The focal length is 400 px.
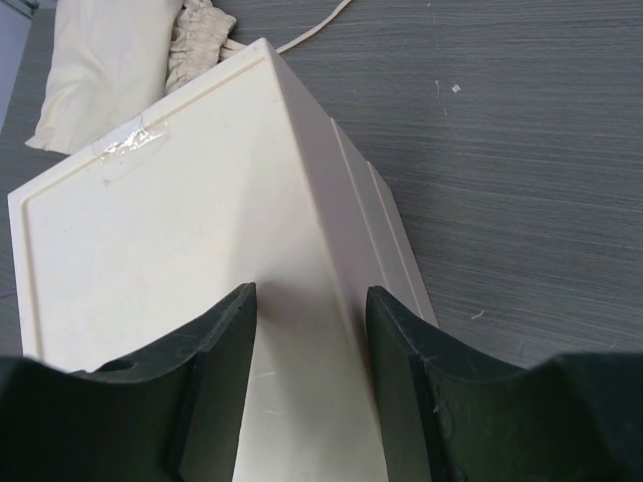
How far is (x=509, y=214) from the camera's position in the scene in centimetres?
33.8

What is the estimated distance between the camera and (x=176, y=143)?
0.571 feet

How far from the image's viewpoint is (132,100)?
47.2cm

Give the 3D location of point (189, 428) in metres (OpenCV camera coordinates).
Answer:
(-0.023, 0.033, 0.071)

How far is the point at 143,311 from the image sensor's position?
0.171 meters

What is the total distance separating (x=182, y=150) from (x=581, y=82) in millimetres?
337

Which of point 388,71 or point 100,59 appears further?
point 100,59

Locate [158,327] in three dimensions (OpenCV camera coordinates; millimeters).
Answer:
(-67, 35, 166)

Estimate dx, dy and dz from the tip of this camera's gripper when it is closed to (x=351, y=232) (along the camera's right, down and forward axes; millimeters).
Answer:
(17, -24, 23)

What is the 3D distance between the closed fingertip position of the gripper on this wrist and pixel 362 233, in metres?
0.053

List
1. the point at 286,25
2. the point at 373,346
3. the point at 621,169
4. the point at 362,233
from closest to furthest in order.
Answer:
the point at 373,346 → the point at 362,233 → the point at 621,169 → the point at 286,25

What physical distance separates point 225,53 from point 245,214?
386 millimetres

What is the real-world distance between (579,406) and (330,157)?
16.0 cm

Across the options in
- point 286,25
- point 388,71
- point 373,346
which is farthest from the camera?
point 286,25

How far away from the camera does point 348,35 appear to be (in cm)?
42.0

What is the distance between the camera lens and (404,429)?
84mm

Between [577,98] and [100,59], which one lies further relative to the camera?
[100,59]

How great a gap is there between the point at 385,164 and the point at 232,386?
0.318m

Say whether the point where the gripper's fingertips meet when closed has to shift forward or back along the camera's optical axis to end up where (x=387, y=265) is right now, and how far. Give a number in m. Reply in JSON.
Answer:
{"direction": "forward", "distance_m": 0.072}

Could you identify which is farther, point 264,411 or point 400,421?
point 264,411

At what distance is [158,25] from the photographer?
45.2 centimetres

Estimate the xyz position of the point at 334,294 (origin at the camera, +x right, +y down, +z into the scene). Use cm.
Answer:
(0.6, 1.7, 13.7)

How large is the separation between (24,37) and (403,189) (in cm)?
74.7

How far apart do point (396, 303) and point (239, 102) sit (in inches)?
4.13

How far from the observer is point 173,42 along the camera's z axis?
461mm

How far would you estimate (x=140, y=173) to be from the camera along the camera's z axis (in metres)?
0.180

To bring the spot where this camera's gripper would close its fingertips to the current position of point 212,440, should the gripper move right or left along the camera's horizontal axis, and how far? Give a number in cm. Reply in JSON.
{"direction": "left", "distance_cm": 2.1}
